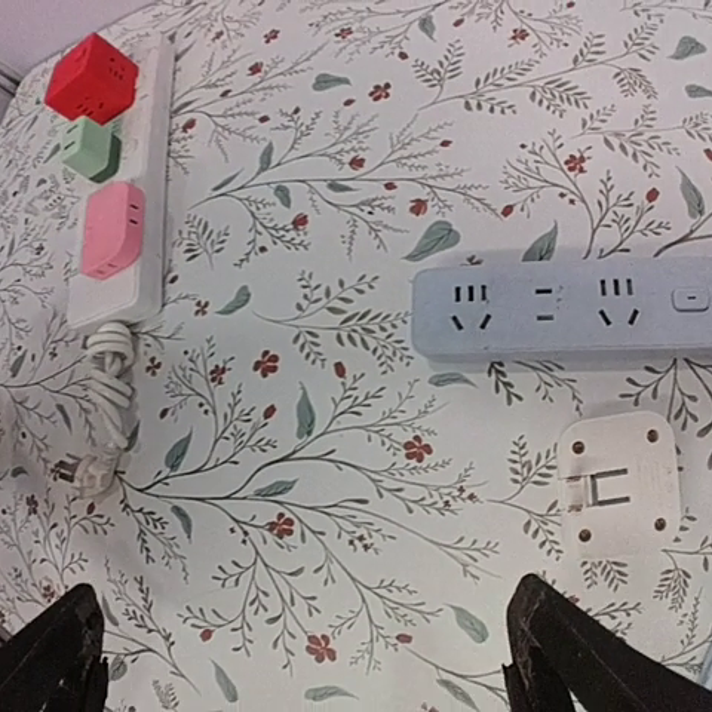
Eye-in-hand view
Prompt: From the camera's view, the white power strip located at (x=126, y=297) is on which side of the white adaptor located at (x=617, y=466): left or right?
Response: left

Prompt: Sliding the white power strip located at (x=126, y=297) away from the white adaptor? Push it left or right, as the camera sees it?
Response: left

Prompt: If the gripper ignored the item closer to the image's top edge, which of the white adaptor or the white power strip located at (x=126, y=297) would it pick?
Response: the white adaptor

Prompt: In a top-to-bottom list of what's in the photo, would the white adaptor be placed after the white power strip located at (x=126, y=297)?
Response: yes

Prompt: Adding atmospheric haze in post, where far objects fade toward gray, which of the white power strip located at (x=126, y=297) or the white adaptor would fade more toward gray?
Response: the white power strip

